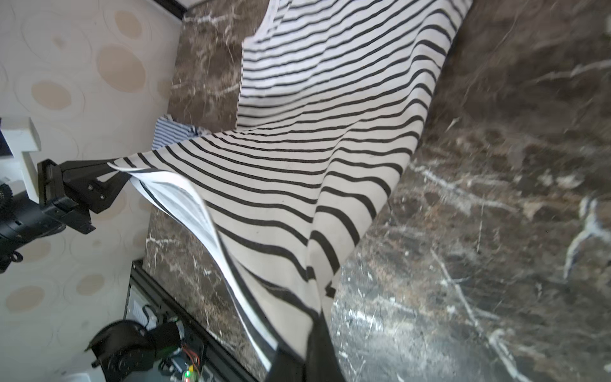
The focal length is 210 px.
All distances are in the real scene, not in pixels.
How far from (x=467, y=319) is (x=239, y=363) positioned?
1.277 feet

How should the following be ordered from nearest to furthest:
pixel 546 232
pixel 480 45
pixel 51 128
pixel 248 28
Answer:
1. pixel 546 232
2. pixel 480 45
3. pixel 248 28
4. pixel 51 128

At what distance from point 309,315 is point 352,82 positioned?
0.30m

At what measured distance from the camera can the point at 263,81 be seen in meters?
0.41

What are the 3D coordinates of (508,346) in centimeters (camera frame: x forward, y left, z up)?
(21.3, -20.3, -14.6)

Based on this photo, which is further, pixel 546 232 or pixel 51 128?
pixel 51 128

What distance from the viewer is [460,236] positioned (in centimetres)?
24.0

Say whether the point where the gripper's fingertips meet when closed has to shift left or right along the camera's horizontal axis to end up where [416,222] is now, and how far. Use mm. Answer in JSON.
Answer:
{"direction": "right", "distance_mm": 136}

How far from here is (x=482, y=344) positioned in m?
0.22

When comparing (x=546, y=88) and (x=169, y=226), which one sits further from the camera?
(x=169, y=226)

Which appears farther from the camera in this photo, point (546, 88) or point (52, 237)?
point (52, 237)

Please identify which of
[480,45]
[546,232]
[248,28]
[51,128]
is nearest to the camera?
[546,232]

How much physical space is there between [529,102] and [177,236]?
2.211 feet

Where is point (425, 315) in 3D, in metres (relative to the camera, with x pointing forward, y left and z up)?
(0.252, -0.142, -0.139)

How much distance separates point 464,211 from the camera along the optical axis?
23.9 centimetres

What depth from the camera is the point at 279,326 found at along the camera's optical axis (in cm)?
7.9

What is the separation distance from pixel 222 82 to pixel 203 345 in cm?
53.5

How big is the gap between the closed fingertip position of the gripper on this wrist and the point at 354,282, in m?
0.23

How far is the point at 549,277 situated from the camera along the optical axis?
0.20 meters

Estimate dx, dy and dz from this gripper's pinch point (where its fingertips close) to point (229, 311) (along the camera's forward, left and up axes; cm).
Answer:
(33.4, 15.0, -17.6)

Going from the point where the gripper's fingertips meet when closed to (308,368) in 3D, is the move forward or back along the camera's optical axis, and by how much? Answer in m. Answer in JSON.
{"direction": "back", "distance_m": 0.034}

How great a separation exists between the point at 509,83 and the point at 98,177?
52.2 cm

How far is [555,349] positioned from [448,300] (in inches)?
3.32

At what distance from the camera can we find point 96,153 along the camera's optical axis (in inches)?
22.06

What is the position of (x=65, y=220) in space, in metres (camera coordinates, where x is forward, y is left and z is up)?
(0.277, 0.311, -0.038)

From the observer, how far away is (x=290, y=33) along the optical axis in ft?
1.25

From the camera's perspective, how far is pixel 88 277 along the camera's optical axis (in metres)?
0.59
